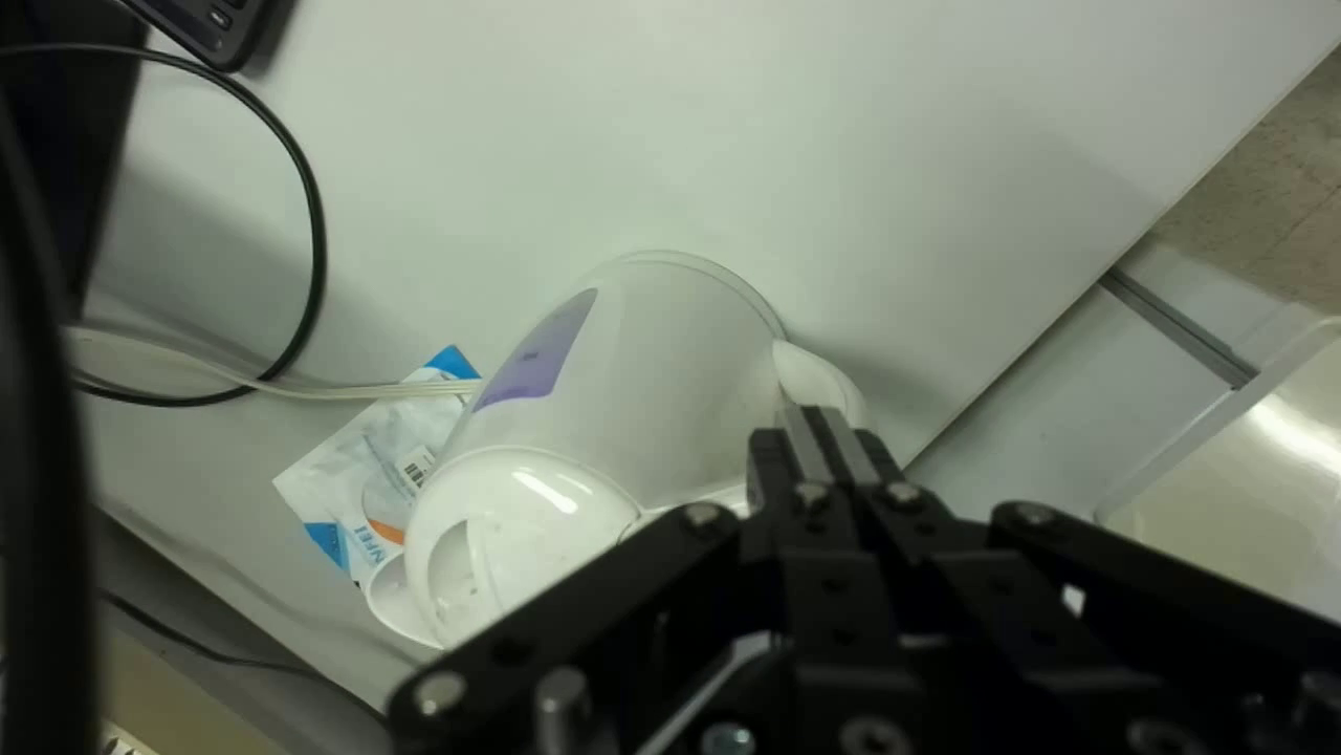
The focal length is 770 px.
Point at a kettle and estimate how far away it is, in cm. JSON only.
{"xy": [612, 417], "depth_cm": 28.3}
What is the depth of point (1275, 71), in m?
0.365
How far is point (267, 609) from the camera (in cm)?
64.7
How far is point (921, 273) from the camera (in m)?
0.434
